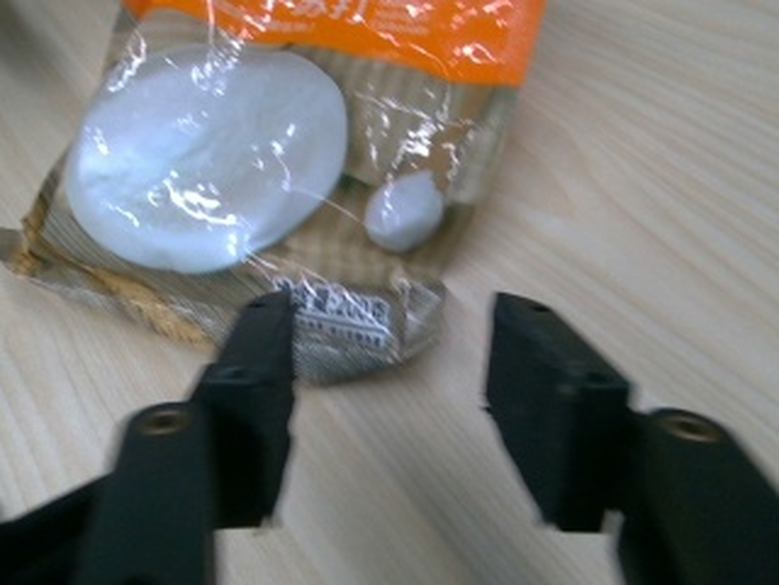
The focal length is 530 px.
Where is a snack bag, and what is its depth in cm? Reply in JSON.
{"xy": [273, 164], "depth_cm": 15.4}
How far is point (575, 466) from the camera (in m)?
0.071
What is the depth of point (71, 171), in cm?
16.5
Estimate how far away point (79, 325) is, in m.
0.173
